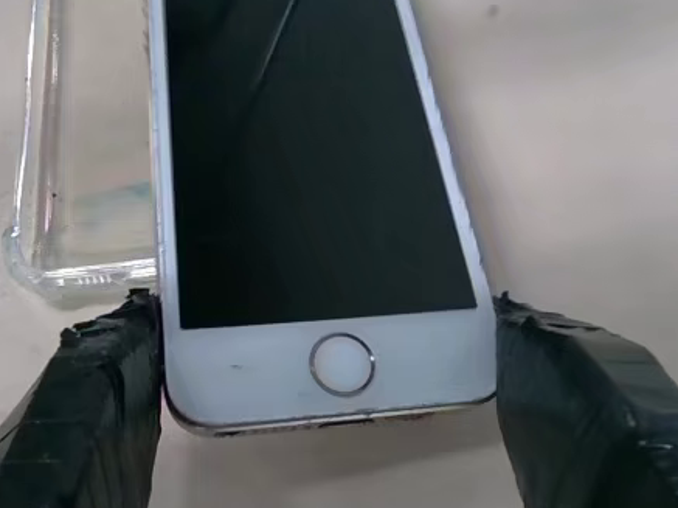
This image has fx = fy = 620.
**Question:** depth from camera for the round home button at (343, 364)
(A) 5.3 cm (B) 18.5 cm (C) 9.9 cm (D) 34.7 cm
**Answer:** C

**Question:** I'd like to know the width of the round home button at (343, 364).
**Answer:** 1.0 cm

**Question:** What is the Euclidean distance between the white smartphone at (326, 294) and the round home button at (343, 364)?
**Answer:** 1.2 cm

